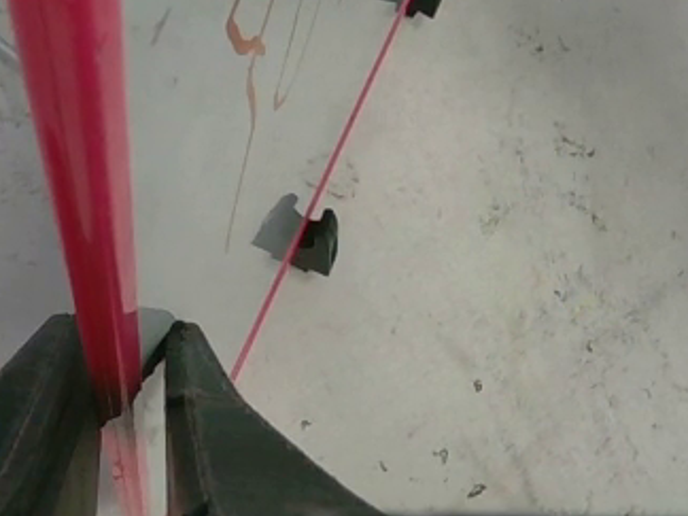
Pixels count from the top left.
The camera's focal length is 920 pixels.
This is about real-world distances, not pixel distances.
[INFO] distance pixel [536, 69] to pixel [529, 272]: 10.6 cm
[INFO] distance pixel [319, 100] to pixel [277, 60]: 2.6 cm
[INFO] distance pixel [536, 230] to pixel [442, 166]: 6.2 cm
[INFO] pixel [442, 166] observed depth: 43.5 cm
